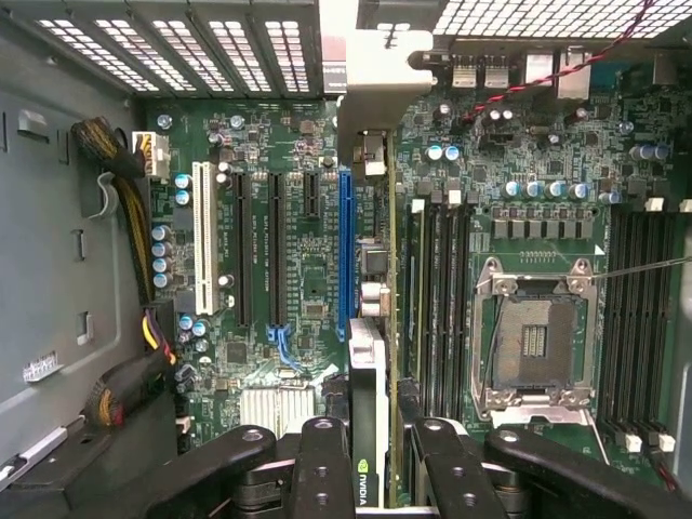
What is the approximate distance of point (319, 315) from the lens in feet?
0.84

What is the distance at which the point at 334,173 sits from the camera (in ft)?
0.82

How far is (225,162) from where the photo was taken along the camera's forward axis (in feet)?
0.78

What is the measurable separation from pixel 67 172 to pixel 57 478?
0.403 ft

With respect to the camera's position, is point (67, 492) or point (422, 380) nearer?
point (67, 492)

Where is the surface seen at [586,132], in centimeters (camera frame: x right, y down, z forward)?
(14.4, -7.9, 25.1)

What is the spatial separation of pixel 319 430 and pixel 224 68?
6.65 inches

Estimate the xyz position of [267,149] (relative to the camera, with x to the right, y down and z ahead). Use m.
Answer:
(-0.045, -0.067, 0.247)

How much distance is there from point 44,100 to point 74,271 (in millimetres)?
72

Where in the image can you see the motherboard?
[281,357]

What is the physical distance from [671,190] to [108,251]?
32.5cm

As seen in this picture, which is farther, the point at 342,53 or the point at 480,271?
the point at 480,271

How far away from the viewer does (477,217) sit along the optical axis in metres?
0.25

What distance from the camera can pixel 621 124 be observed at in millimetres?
249

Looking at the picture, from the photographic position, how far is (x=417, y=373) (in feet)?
0.85

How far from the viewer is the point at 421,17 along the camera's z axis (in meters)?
0.15

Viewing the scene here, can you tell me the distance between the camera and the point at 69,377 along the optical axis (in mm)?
185

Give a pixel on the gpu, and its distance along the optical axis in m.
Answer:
[369, 368], 0.132 m

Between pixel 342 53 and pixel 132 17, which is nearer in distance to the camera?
pixel 132 17
